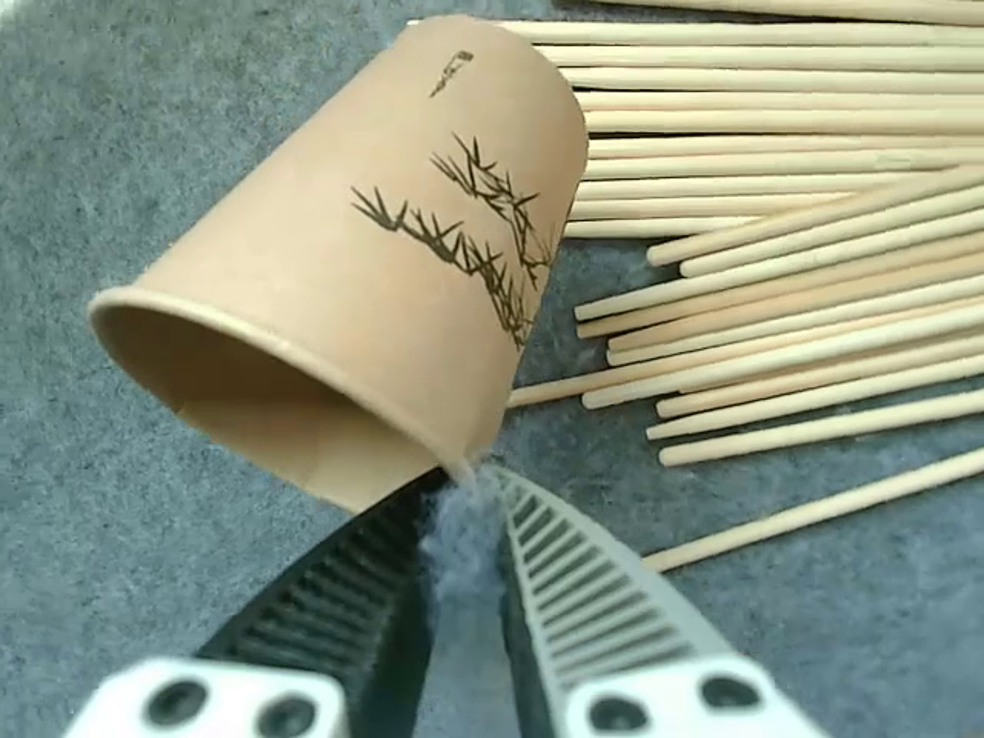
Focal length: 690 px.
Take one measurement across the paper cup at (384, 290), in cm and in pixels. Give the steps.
Actual size ≈ 10.2 cm
Edges: (214, 438), (583, 119)
Size in the image = √((583 − 214)² + (438 − 119)²) = 488 px
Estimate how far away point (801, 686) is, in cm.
21.5
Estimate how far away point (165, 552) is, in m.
0.280
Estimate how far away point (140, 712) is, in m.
0.072
